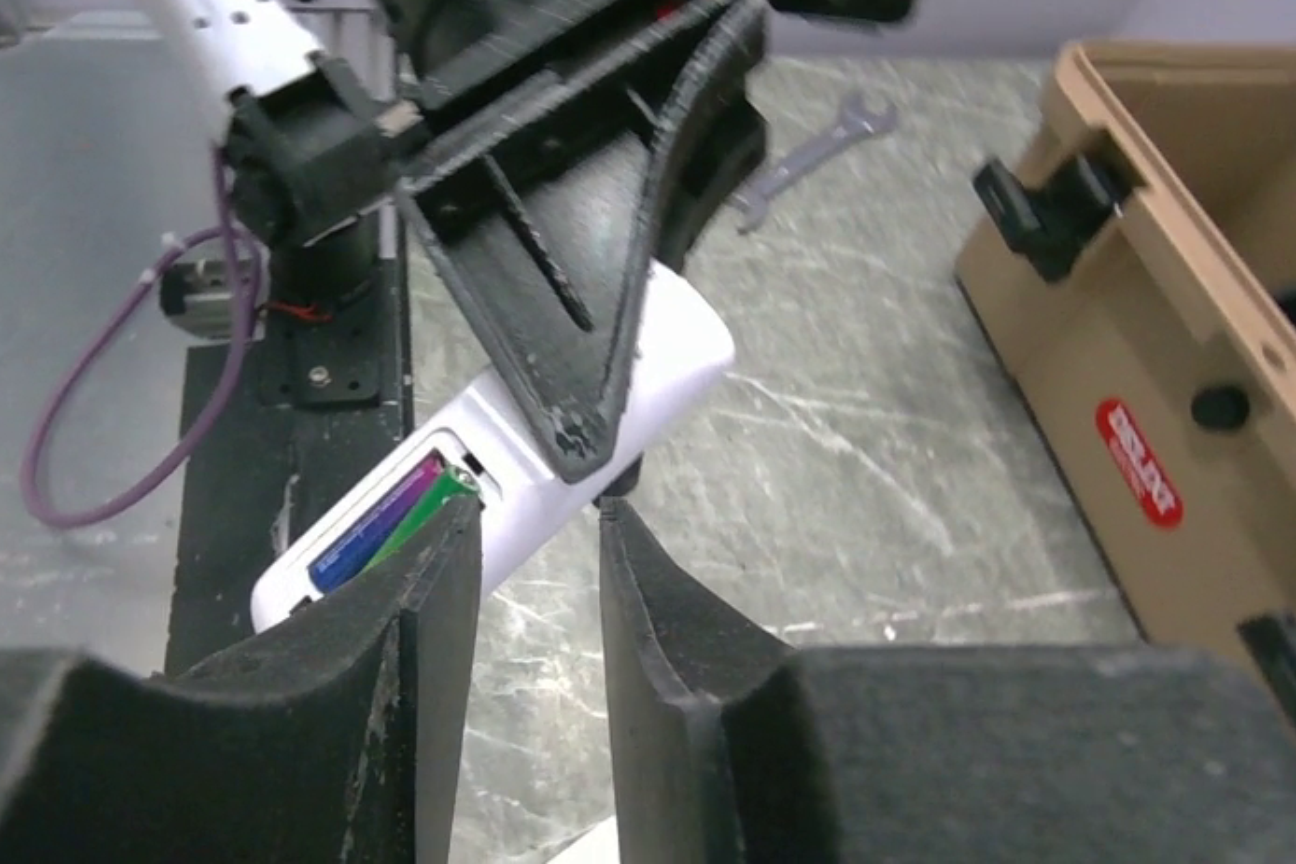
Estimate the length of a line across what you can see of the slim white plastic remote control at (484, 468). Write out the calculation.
True span ≈ 4.2 cm
Edges: (435, 415), (547, 538)
Span in the image = √((547 − 435)² + (538 − 415)²) = 166 px
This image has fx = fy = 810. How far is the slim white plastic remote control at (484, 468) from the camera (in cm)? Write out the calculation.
Depth = focal length × true span ÷ span in the image = 810 × 4.2 ÷ 166 = 20.5 cm
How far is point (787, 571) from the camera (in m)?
0.461
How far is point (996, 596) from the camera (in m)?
0.467
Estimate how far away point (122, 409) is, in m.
0.465
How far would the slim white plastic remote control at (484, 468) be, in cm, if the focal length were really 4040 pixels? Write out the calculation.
Depth = focal length × true span ÷ span in the image = 4040 × 4.2 ÷ 166 = 102.2 cm
